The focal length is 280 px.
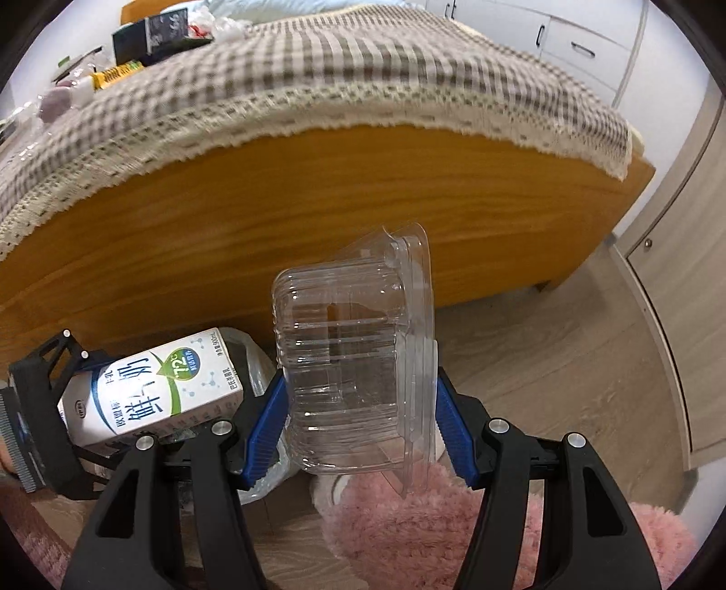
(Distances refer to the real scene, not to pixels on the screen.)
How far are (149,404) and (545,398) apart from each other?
26.53 inches

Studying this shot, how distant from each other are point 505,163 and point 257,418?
0.922 ft

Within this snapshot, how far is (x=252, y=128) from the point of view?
5.89 inches

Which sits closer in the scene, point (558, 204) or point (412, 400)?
point (412, 400)

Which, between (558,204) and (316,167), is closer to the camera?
(316,167)

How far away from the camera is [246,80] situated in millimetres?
126

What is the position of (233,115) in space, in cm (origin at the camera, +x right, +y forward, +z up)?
(-8.2, 14.0, 12.1)

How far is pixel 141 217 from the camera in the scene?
17.7cm

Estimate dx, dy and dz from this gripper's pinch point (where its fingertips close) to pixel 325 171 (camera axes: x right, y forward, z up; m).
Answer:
(-0.027, 0.070, 0.136)

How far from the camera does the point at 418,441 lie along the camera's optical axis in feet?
0.377

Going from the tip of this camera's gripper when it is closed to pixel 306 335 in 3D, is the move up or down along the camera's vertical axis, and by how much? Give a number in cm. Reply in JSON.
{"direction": "up", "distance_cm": 2.1}

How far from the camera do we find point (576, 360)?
0.514 metres

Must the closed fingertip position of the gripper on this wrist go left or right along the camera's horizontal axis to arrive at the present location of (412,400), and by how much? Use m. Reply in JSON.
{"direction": "right", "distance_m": 0.023}

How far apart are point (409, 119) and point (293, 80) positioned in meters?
0.087

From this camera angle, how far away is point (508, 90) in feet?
0.513

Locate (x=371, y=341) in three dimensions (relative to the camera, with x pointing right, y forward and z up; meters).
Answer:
(0.006, 0.125, -0.019)

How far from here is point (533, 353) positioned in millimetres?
522

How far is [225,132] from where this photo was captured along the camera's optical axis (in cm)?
14.5

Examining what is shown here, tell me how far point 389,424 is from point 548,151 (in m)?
0.282

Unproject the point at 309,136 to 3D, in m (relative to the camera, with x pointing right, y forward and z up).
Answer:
(-0.034, 0.169, 0.114)

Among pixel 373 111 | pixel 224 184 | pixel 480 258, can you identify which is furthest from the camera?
pixel 480 258

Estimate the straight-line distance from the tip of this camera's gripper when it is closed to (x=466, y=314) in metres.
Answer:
0.485

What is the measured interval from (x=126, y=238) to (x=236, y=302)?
16.7 centimetres

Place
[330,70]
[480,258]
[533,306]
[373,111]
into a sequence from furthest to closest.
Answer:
1. [533,306]
2. [480,258]
3. [373,111]
4. [330,70]

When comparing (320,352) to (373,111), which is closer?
(320,352)

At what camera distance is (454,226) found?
0.297 meters
